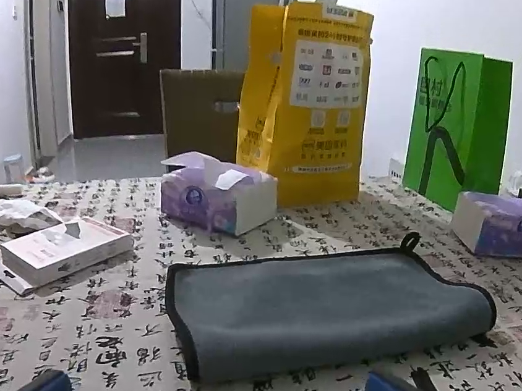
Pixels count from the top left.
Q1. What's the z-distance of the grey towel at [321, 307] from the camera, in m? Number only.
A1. 0.402

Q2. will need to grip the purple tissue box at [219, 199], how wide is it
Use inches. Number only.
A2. 3.7

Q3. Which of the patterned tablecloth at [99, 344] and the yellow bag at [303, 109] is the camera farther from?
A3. yellow bag

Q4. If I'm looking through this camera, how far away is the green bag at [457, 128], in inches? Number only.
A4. 26.1

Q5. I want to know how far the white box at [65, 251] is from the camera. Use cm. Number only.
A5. 49.1

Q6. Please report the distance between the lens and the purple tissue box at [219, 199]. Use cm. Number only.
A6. 57.3

